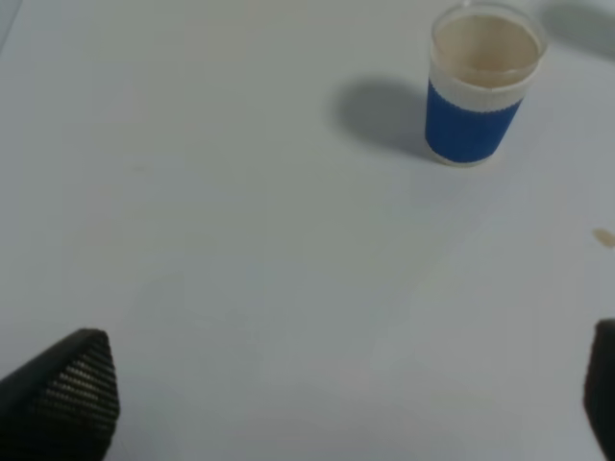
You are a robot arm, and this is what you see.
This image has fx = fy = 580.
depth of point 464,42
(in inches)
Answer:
Approx. 15.3 inches
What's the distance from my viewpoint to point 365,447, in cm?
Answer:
Approx. 30.6 centimetres
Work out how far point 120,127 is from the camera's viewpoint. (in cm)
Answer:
Approx. 46.4 centimetres
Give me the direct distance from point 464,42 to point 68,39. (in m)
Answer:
Approx. 0.349 metres
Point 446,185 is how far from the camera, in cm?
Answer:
Approx. 42.2 centimetres
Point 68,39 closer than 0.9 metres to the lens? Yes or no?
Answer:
Yes
